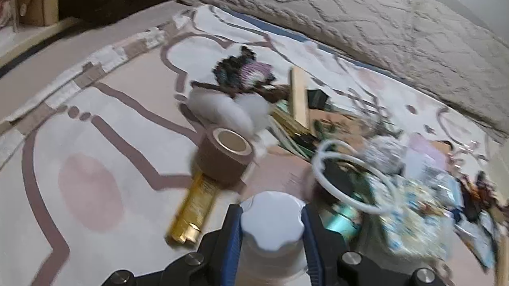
[request] Do you know how wide the brown tape roll at (224, 155) is, in millimeters? Leave out the unit.
[reply] 37
[request] Compute the depth of the brown tape roll at (224, 155) in camera coordinates. I need it in millimeters. Leave out the unit.
[reply] 167
